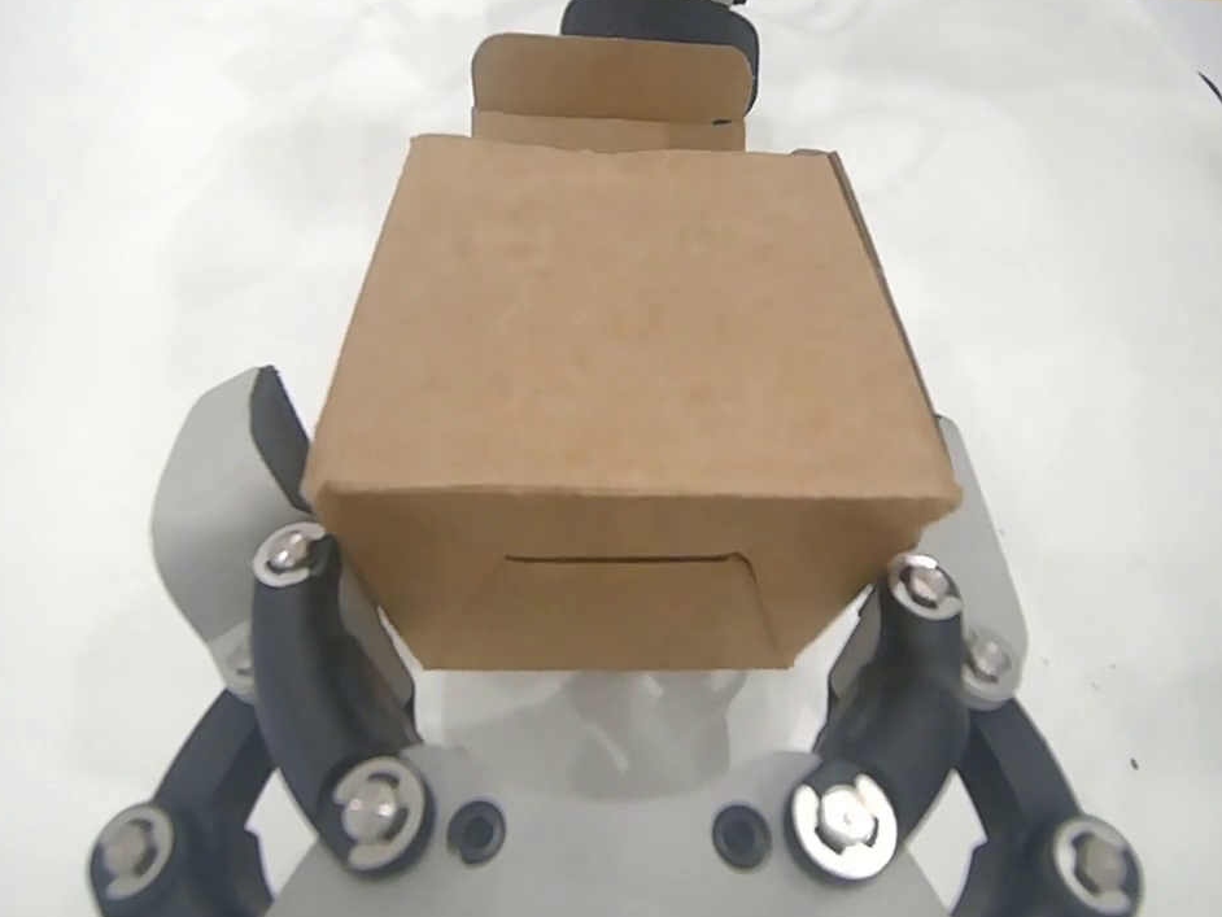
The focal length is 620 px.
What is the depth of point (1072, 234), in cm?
22.1
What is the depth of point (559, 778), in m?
0.135
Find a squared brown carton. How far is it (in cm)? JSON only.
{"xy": [628, 416], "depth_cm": 8.5}
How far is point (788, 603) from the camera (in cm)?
10.6
